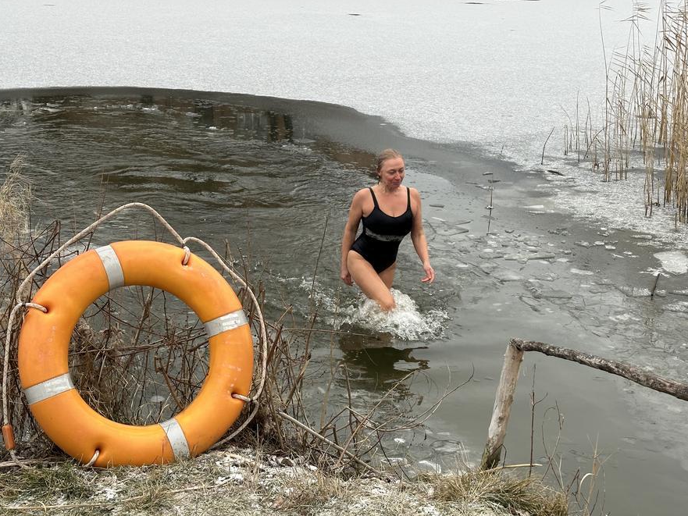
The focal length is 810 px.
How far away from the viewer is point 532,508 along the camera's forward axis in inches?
121

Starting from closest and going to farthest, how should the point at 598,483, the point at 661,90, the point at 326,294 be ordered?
1. the point at 598,483
2. the point at 326,294
3. the point at 661,90

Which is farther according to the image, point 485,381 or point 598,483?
point 485,381

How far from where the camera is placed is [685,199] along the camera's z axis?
6.93 metres

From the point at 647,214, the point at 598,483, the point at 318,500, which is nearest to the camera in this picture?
the point at 318,500

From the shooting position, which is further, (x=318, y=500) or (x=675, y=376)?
(x=675, y=376)

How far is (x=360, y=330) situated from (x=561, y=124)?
237 inches

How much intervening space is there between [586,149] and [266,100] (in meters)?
4.53

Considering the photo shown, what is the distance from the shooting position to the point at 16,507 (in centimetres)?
283

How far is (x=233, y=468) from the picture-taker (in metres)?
3.19

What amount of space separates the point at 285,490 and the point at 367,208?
8.35ft

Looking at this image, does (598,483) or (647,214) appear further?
(647,214)

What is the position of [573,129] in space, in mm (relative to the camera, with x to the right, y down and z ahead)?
(2756, -1538, 9702)

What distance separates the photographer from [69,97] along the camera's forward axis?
36.7 ft

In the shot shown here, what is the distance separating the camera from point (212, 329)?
3304mm

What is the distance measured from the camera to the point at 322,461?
10.9ft

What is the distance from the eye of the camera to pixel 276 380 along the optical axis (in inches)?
144

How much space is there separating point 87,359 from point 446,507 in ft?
5.16

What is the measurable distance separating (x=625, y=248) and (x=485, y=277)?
136cm

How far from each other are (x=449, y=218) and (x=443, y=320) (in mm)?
1919

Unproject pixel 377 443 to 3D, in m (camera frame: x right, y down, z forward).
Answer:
(0.15, 0.82, 3.61)

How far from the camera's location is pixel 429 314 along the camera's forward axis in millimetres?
5376

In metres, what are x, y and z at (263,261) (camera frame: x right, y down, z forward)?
(-0.59, 0.03, 5.98)
